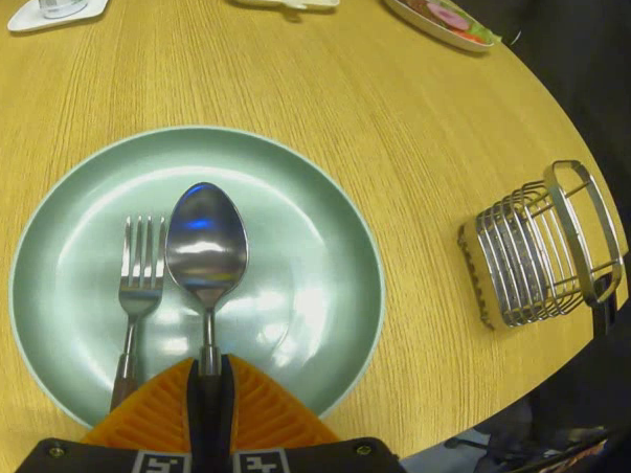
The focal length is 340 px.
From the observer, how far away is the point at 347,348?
174mm

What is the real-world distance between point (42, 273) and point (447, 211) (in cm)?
27.9

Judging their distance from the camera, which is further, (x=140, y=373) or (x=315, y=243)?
(x=315, y=243)

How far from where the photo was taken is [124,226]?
0.543 ft

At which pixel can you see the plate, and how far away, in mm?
[310,299], 185 mm

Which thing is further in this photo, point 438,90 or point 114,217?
point 438,90

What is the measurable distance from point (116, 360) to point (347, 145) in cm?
22.5

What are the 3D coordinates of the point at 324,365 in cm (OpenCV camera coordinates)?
(0.9, 7.9, 17.0)

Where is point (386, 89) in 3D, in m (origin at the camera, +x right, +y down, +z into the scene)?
(0.080, -0.161, 0.301)

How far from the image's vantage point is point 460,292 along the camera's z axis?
228 millimetres

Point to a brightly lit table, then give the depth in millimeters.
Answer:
(268,88), 254 millimeters

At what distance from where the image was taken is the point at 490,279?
0.693ft

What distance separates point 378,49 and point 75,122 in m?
0.338

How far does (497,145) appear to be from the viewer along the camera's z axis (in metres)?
0.322

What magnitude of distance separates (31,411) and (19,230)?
0.431 feet

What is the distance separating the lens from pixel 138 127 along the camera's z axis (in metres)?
0.203

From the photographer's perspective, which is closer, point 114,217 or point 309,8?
point 114,217

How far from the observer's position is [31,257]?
0.427ft

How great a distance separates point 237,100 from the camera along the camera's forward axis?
23.9cm
